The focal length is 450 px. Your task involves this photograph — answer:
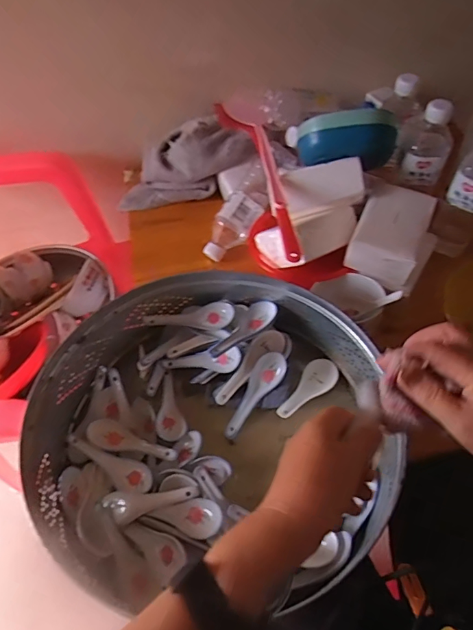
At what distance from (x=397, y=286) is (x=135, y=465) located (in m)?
0.430

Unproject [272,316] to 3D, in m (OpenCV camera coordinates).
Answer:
(0.049, 0.002, 0.602)

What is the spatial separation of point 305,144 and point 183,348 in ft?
1.134

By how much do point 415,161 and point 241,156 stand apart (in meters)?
0.284

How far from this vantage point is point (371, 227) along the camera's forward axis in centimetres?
62.2

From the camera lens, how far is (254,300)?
62.6 centimetres

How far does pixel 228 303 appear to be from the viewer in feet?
2.050

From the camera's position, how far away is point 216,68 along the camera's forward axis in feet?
3.272

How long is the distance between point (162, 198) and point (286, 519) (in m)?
0.655

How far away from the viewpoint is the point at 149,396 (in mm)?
601

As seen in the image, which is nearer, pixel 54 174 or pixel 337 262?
pixel 337 262

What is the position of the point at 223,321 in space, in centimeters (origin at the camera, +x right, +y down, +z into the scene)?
(-1.9, 0.9, 62.0)

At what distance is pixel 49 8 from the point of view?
28.39 inches

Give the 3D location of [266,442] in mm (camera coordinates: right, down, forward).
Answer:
(38, 164, 570)

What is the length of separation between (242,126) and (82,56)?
12.02 inches

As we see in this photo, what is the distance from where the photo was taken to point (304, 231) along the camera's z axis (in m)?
0.690

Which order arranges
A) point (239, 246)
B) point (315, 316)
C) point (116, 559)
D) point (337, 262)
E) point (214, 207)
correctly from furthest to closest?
1. point (214, 207)
2. point (239, 246)
3. point (337, 262)
4. point (315, 316)
5. point (116, 559)

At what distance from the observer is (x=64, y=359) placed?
0.551 metres

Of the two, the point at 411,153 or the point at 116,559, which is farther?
the point at 411,153

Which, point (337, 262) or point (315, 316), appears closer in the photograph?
point (315, 316)

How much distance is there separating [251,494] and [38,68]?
31.72 inches

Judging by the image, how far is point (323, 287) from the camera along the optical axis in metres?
0.632

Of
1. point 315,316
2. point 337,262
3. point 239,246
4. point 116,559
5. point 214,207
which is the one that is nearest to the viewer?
point 116,559
